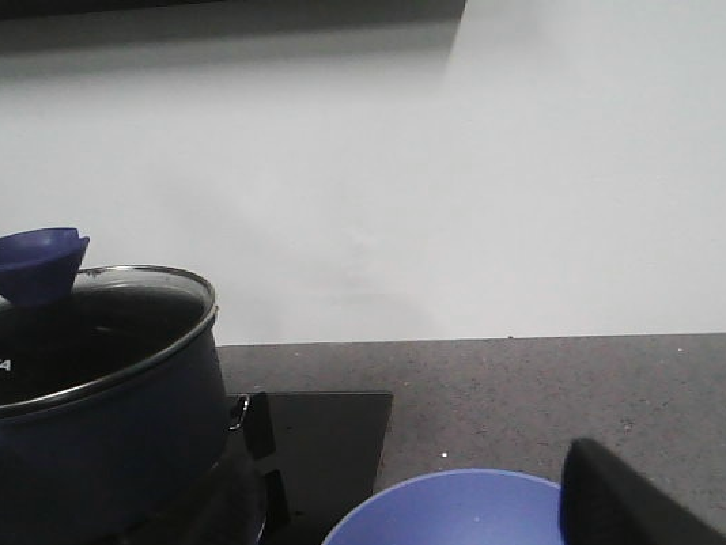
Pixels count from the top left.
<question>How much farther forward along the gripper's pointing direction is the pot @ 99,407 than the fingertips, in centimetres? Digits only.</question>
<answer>17.4</answer>
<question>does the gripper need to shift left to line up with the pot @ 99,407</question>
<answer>Yes</answer>
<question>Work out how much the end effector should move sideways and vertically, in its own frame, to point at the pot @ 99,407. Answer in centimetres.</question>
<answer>left 14.0 and down 7.7</answer>
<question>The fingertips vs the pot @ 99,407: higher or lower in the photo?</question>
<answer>Lower</answer>
